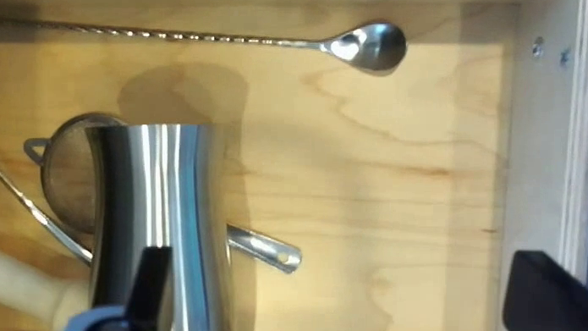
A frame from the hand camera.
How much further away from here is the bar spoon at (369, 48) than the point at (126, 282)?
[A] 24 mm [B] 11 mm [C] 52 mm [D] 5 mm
C

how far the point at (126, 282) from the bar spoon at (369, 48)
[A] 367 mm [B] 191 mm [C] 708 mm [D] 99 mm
B

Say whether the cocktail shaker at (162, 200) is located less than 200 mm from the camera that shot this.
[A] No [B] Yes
A

